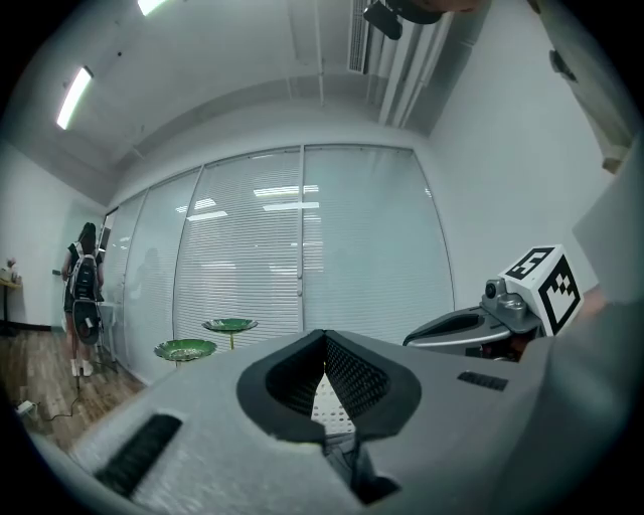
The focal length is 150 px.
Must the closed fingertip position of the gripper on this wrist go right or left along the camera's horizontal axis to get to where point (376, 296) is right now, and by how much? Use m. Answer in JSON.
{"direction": "right", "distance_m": 0.332}

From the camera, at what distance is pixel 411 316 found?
87.6cm

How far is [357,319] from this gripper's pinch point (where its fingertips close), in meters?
0.87

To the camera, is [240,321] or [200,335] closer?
[240,321]

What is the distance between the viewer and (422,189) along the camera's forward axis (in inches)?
43.27

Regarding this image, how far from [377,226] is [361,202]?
0.22 m

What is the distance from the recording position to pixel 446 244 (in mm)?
975

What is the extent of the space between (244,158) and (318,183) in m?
0.82

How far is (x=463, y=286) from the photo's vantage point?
0.87m

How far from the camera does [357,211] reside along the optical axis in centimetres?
105.3

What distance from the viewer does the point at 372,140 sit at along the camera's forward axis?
121.3 centimetres

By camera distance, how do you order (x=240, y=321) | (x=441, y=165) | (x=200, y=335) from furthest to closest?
(x=441, y=165) → (x=200, y=335) → (x=240, y=321)

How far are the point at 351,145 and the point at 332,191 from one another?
1.900ft

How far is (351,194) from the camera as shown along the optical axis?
108.8cm

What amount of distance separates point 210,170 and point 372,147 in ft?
5.26

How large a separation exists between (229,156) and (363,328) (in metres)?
1.87

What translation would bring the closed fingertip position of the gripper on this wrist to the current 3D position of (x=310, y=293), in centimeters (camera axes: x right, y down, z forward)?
(-8.7, 17.7, 81.6)

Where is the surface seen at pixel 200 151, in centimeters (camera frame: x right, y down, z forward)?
(-142.9, -123.0, 127.0)

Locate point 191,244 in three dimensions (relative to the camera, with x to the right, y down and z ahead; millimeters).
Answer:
(-1073, -94, 1011)

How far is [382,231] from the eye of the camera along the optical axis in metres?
1.01

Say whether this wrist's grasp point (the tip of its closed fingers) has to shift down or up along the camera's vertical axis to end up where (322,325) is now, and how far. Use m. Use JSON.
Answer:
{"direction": "down", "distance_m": 0.371}

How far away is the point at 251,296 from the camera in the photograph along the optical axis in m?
0.92

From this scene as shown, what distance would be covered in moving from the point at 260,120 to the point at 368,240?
1.86 m

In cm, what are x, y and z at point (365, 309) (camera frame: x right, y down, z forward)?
(26.6, 33.1, 89.9)

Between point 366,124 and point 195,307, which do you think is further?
point 366,124

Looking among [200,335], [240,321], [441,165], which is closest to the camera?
[240,321]
